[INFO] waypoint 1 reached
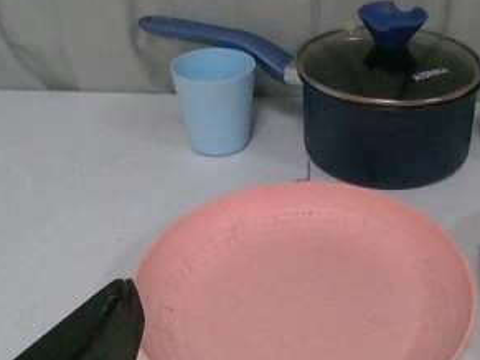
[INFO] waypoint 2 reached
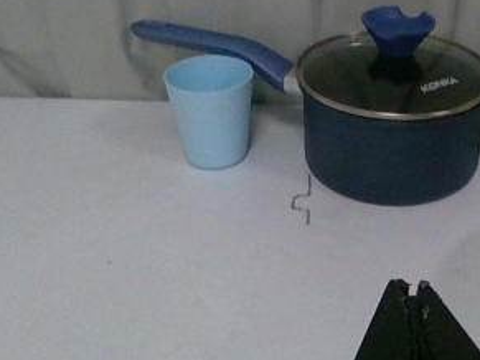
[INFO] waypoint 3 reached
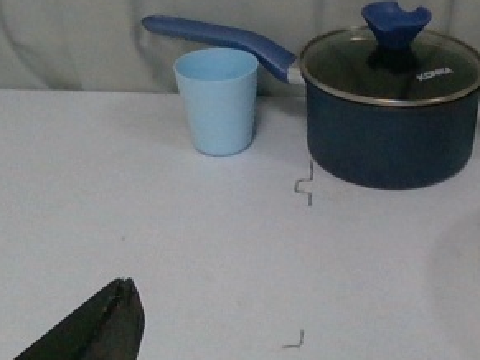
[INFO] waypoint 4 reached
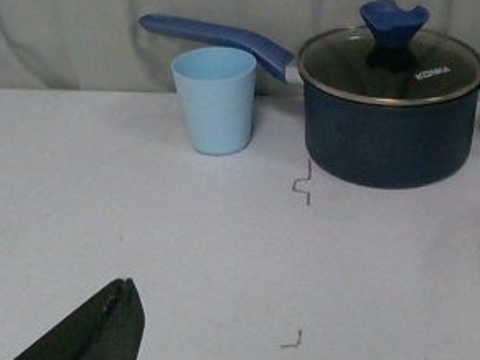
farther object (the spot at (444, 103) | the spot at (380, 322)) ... The spot at (444, 103).
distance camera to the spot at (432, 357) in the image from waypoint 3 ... 411 millimeters.
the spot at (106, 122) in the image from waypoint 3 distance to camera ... 696 millimeters.
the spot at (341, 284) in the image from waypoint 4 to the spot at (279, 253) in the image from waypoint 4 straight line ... 59 millimeters.
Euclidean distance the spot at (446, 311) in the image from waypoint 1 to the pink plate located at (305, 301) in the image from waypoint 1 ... 96 millimeters.
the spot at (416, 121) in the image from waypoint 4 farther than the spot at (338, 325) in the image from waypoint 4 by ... 82 millimeters.
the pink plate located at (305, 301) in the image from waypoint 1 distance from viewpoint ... 459 millimeters.
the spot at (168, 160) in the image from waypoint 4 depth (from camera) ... 627 millimeters.
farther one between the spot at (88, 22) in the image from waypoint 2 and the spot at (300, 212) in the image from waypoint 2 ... The spot at (88, 22) in the image from waypoint 2.
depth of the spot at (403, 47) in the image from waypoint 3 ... 563 millimeters.
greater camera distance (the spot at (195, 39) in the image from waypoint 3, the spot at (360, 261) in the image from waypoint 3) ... The spot at (195, 39) in the image from waypoint 3.
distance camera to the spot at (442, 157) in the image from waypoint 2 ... 511 millimeters.
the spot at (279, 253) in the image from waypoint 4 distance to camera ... 506 millimeters.
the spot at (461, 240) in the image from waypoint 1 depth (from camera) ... 509 millimeters.
